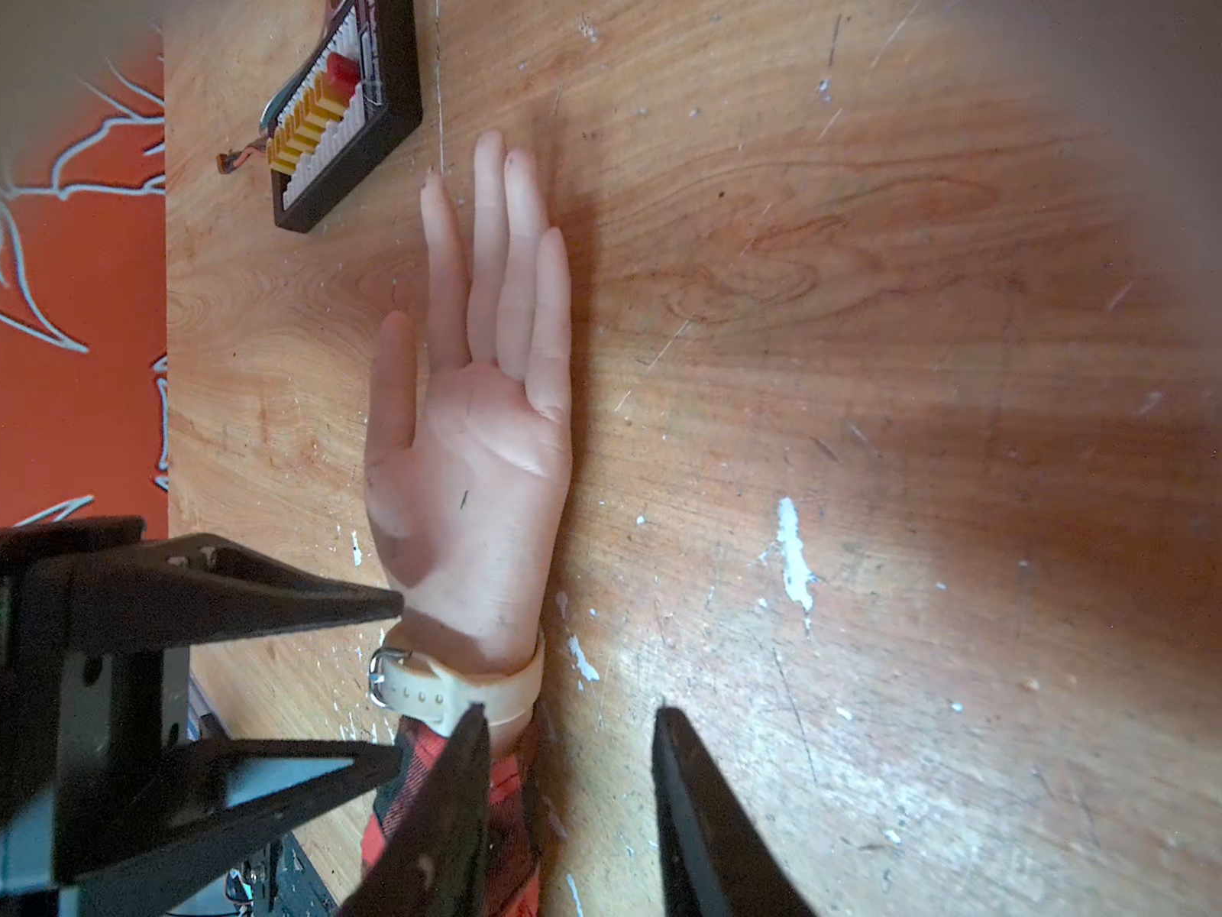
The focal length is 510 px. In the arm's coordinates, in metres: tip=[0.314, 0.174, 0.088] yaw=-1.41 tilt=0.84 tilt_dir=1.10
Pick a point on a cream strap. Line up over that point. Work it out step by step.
Cream strap: at (416, 685)
Where the gripper would land: (746, 631)
Error right in the image ≈ -0.096 m
Error up in the image ≈ -0.027 m
Image right, in the arm's axes = (cos(yaw), sin(yaw)) = (cos(-1.41), sin(-1.41)) = (0.160, -0.987)
Image up, in the arm's axes = (-sin(yaw), cos(yaw)) = (0.987, 0.160)
Move = error right · image right + error up · image up = -0.096 · (0.160, -0.987) + (-0.027) · (0.987, 0.160) = (-0.042, 0.090) m
Goal = tip + move = (0.314, 0.174) + (-0.042, 0.090) = (0.272, 0.264) m
Distance to move = √((-0.042)² + 0.090²) = 0.099 m
Lined up already (within 0.02 m)? 0.099 ≥ 0.02, so no
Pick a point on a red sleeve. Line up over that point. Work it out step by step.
Red sleeve: at (513, 867)
Where the gripper would land: (746, 631)
Error right in the image ≈ -0.077 m
Error up in the image ≈ -0.093 m
Image right, in the arm's axes = (cos(yaw), sin(yaw)) = (cos(-1.41), sin(-1.41)) = (0.160, -0.987)
Image up, in the arm's axes = (-sin(yaw), cos(yaw)) = (0.987, 0.160)
Move = error right · image right + error up · image up = -0.077 · (0.160, -0.987) + (-0.093) · (0.987, 0.160) = (-0.104, 0.061) m
Goal = tip + move = (0.314, 0.174) + (-0.104, 0.061) = (0.210, 0.235) m
Distance to move = √((-0.104)² + 0.061²) = 0.121 m
Lined up already (within 0.02 m)? 0.121 ≥ 0.02, so no
